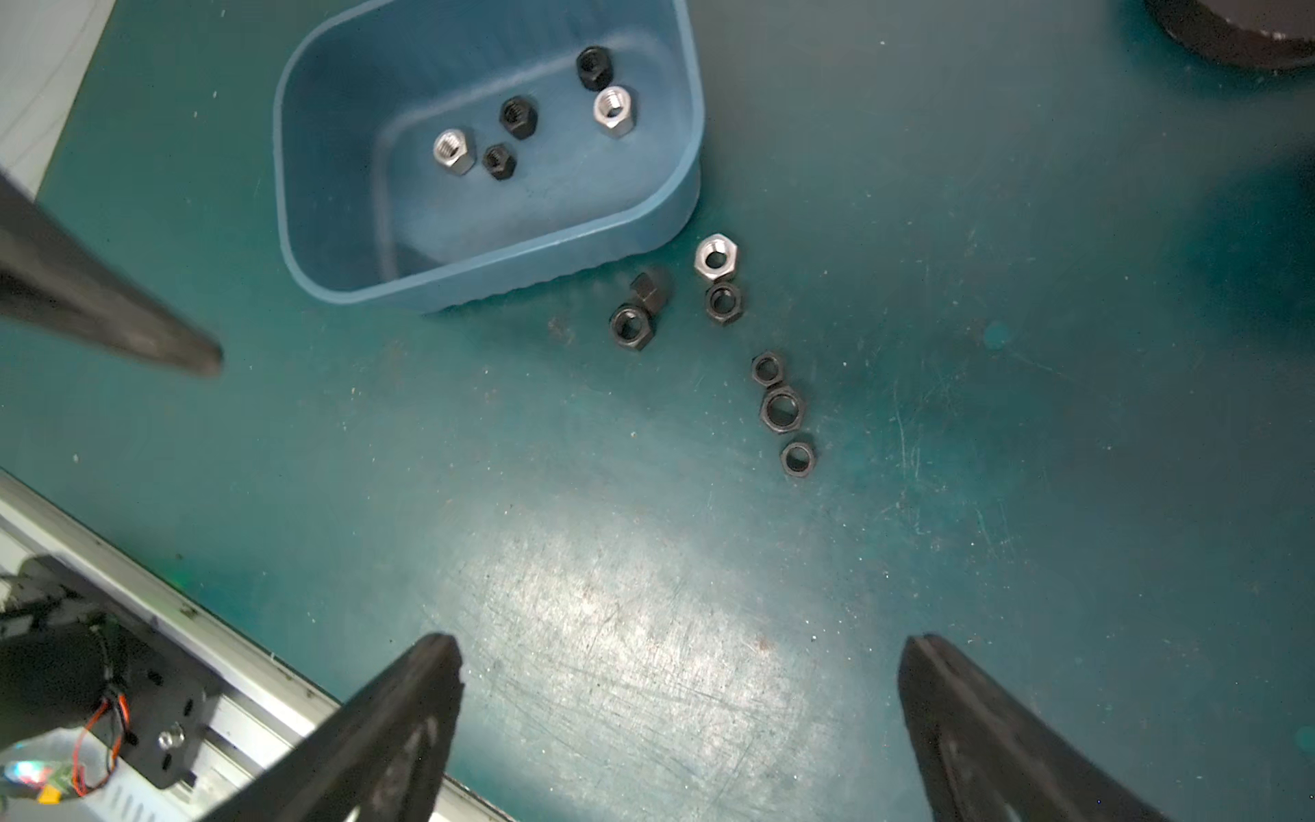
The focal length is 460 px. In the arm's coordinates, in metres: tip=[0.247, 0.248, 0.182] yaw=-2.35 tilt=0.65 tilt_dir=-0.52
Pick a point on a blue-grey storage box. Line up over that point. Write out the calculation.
Blue-grey storage box: pixel (499, 264)
Going straight down, the gripper lands at: (728, 549)
Error right in the image ≈ -0.117 m
Error up in the image ≈ 0.141 m
Image right, in the arm's axes = (cos(yaw), sin(yaw)) = (cos(-2.35), sin(-2.35)) = (-0.703, -0.711)
Image up, in the arm's axes = (-sin(yaw), cos(yaw)) = (0.711, -0.703)
Move = error right × image right + error up × image up = -0.117 × (-0.703, -0.711) + 0.141 × (0.711, -0.703) = (0.183, -0.016) m
Target = tip + move = (0.247, 0.248) + (0.183, -0.016) = (0.430, 0.232) m
Length of the move = √(0.183² + (-0.016)²) = 0.184 m
Lined up to begin with (within 0.02 m)? 0.184 ≥ 0.02, so no
